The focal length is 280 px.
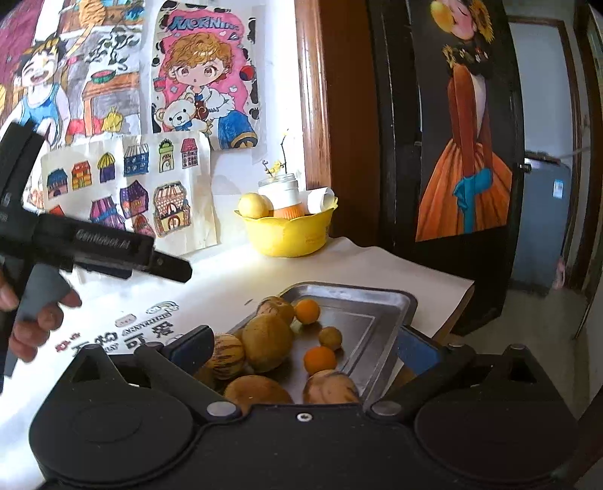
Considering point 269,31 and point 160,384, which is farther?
point 269,31

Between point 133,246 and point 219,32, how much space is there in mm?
598

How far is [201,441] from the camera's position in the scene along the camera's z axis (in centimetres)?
4.5

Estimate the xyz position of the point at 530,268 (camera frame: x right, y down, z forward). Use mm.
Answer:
(1397, 57, 1329)

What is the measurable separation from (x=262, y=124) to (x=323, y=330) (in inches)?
20.42

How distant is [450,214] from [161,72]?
3.065ft

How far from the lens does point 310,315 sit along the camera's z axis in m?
0.35

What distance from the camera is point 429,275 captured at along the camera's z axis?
1.513ft

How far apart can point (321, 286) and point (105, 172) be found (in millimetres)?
434

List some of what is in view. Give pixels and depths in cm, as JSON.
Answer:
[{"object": "fruits", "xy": [268, 341], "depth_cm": 27.0}, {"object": "metal tray", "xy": [377, 302], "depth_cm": 37.5}]

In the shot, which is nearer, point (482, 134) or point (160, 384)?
point (160, 384)

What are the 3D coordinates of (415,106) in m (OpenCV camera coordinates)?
(0.326, -0.451, 0.694)

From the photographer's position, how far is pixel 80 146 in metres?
0.34

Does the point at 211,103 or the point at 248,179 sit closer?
the point at 211,103

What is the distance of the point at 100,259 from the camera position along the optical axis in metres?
0.13

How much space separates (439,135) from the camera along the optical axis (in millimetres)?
751

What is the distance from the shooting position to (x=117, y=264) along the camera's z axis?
14.3 centimetres

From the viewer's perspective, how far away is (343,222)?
691 millimetres
